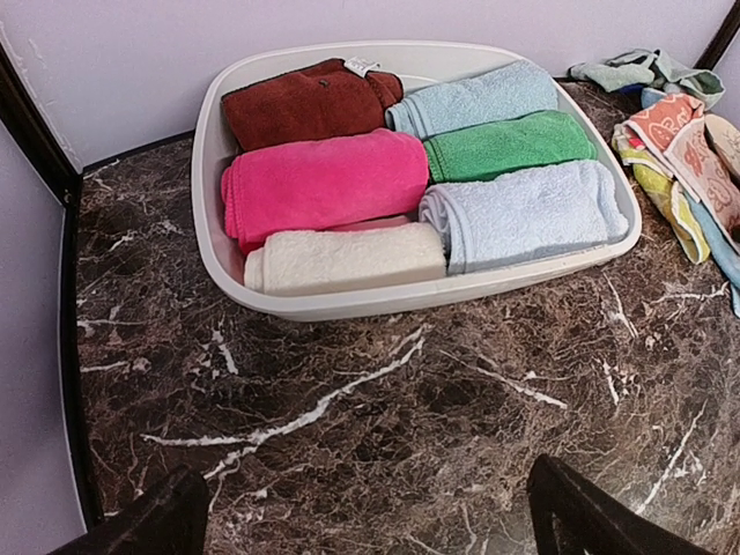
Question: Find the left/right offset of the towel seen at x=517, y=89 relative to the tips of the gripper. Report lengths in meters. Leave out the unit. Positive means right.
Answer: +0.149

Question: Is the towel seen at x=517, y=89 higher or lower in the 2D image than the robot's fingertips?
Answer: higher

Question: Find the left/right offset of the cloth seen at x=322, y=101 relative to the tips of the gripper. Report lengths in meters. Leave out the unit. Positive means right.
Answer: -0.038

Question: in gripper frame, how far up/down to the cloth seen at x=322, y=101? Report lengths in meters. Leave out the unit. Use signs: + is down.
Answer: -0.098

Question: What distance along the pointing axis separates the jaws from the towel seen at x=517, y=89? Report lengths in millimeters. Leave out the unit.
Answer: 321

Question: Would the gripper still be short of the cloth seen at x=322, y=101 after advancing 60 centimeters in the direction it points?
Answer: no

